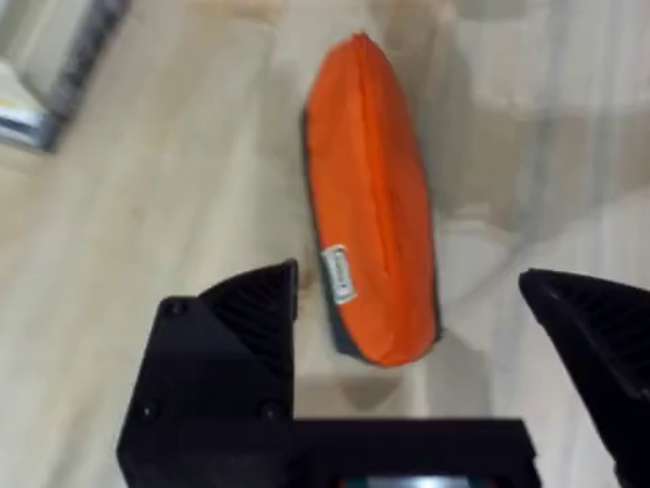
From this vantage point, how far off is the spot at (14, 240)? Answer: It's 0.371 meters away.
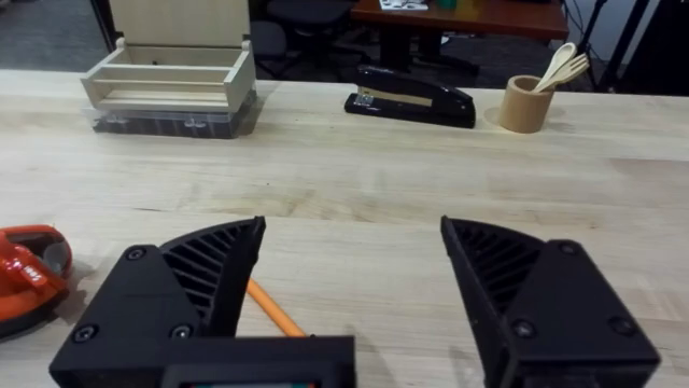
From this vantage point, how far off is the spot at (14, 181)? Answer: It's 0.447 meters away.
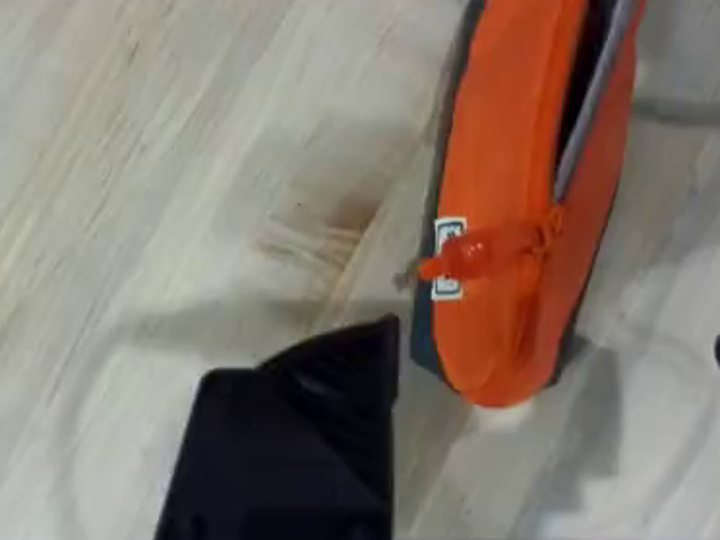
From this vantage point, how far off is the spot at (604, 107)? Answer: It's 0.283 meters away.
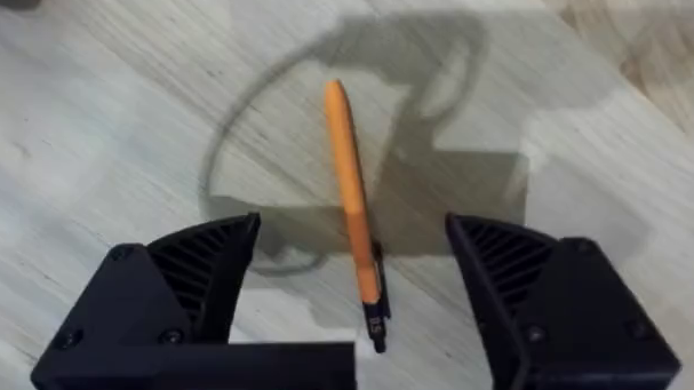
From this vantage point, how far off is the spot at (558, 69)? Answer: It's 0.180 meters away.
